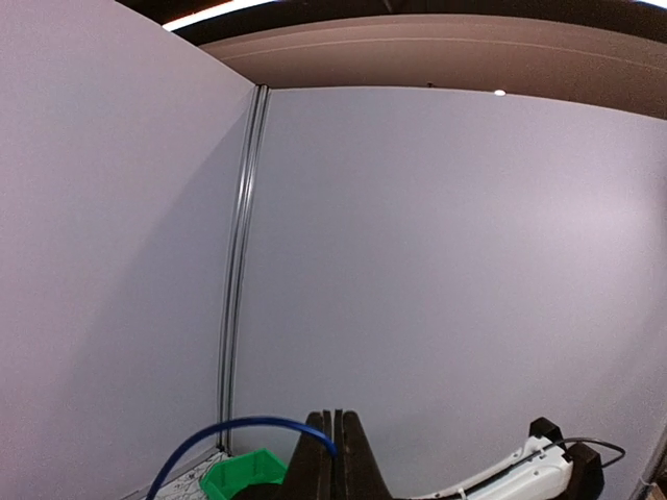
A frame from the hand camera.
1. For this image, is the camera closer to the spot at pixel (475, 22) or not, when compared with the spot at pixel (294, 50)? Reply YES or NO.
YES
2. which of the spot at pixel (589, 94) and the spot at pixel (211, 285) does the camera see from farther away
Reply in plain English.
Between the spot at pixel (589, 94) and the spot at pixel (211, 285), the greater distance from the camera belongs to the spot at pixel (589, 94).
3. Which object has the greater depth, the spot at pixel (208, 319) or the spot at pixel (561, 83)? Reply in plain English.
Of the spot at pixel (208, 319) and the spot at pixel (561, 83), the one sitting further away is the spot at pixel (561, 83).
